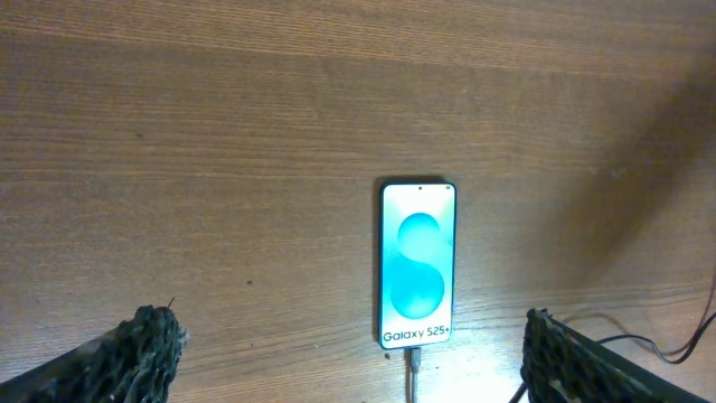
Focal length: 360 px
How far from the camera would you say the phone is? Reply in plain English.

It's about 33.7 cm away.

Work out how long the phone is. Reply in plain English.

Probably 15.6 cm.

